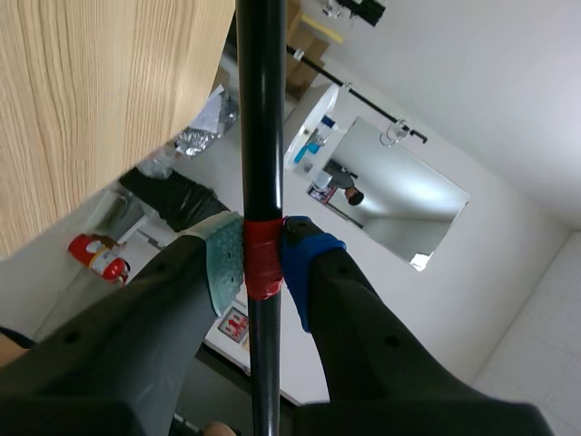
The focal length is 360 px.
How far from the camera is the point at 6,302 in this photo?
1750 millimetres

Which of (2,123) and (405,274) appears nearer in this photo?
(2,123)

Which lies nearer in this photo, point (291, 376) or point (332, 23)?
point (332, 23)

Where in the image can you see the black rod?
(261, 109)

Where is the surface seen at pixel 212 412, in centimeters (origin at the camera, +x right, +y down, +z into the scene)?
(-69.4, 164.3, 293.6)

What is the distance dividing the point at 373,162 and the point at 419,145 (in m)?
0.321

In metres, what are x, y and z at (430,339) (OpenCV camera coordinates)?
(0.883, 0.809, 2.315)

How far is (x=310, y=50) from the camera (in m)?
2.142

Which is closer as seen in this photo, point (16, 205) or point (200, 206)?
point (16, 205)

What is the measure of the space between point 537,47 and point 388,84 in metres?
0.963

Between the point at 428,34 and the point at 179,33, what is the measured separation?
158.5 cm

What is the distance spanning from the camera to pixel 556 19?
1157 mm

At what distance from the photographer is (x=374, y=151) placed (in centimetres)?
240.1

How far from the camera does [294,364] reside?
2.372 m

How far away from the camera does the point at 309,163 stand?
2340 mm

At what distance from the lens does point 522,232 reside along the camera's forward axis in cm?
232.8

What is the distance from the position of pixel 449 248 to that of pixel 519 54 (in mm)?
1297

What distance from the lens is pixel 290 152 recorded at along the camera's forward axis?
82.10 inches
